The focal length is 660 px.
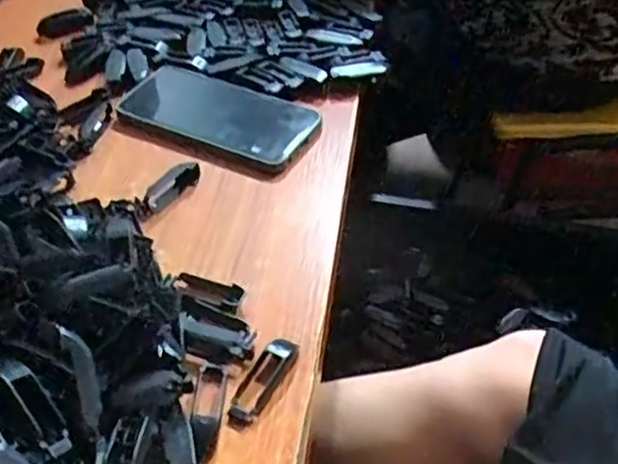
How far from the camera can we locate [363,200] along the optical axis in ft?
2.945

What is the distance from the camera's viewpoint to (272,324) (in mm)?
403

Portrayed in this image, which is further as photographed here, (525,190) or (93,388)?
(525,190)

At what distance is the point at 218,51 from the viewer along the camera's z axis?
61.0cm

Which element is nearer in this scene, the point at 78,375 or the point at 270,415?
the point at 78,375

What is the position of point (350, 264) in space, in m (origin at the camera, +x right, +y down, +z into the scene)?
(0.055, 0.043, 0.869)

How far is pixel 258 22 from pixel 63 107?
20.1cm

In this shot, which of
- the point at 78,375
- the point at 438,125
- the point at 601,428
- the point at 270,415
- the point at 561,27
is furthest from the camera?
the point at 438,125

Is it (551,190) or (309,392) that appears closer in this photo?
(309,392)

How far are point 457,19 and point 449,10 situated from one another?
22mm

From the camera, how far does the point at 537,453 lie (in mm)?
409

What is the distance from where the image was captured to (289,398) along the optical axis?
0.373 m

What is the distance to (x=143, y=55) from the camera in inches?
23.52

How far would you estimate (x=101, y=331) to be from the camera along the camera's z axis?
1.136 ft

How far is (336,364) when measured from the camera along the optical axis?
33.01 inches

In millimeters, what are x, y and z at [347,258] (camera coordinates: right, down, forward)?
(51, 35, 872)

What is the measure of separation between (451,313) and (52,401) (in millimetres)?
620

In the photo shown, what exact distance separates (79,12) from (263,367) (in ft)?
1.546

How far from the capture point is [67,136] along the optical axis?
53.4 cm

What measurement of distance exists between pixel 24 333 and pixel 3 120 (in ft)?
0.814

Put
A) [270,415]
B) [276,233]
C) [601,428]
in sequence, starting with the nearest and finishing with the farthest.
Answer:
1. [270,415]
2. [601,428]
3. [276,233]

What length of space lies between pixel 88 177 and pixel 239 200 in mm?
121

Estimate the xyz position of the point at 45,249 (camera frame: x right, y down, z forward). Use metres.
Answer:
(-0.149, 0.010, 0.375)
